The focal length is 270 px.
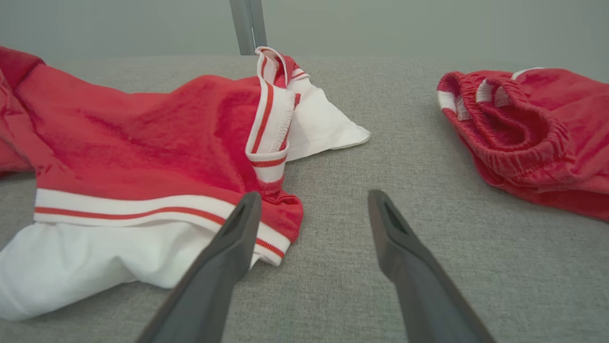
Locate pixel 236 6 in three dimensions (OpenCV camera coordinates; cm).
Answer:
(-16.0, -38.4, 63.6)

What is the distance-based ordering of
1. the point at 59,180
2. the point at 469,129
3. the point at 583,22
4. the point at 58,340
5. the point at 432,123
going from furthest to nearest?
the point at 583,22 → the point at 432,123 → the point at 469,129 → the point at 59,180 → the point at 58,340

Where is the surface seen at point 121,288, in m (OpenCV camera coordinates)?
(-0.099, 0.063, 0.143)

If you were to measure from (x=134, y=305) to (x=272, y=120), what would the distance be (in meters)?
0.12

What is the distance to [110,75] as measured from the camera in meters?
0.34

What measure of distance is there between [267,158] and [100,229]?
9.9 centimetres

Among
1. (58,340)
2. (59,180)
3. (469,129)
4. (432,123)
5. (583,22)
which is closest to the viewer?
(58,340)

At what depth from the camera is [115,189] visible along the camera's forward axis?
16.1 cm

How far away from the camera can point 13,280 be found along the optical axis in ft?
0.42

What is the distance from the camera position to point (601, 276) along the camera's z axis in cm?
13.9

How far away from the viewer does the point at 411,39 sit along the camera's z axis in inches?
25.23

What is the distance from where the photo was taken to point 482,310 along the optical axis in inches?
5.14

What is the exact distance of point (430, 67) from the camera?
33.0 centimetres

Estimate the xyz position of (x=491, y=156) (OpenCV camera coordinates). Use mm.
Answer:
(113, -9, 162)

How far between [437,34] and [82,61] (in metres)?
0.70

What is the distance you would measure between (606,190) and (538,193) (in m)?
0.03

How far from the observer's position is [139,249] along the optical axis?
134 mm

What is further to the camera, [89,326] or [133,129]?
[133,129]

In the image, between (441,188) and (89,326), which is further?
(441,188)

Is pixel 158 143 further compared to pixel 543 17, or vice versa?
pixel 543 17

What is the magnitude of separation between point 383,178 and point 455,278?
0.07 metres

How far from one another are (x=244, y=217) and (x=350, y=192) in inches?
4.14

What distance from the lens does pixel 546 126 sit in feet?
0.50
